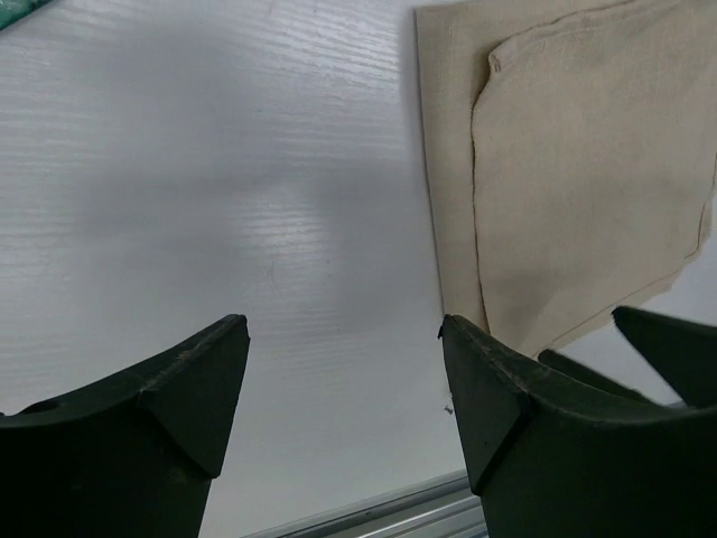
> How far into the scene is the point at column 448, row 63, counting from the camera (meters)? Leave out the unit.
0.206
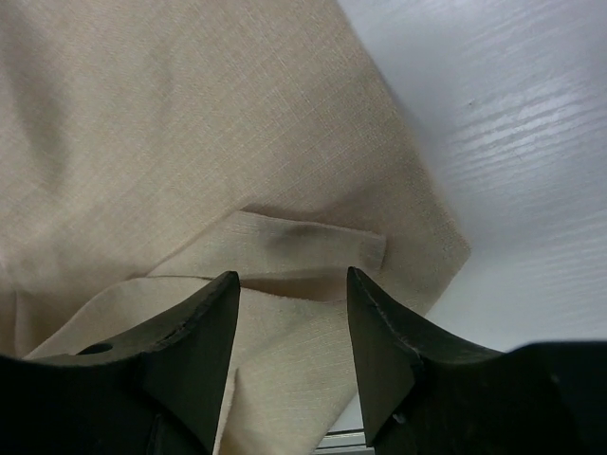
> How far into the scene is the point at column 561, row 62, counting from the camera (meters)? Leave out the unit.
0.118
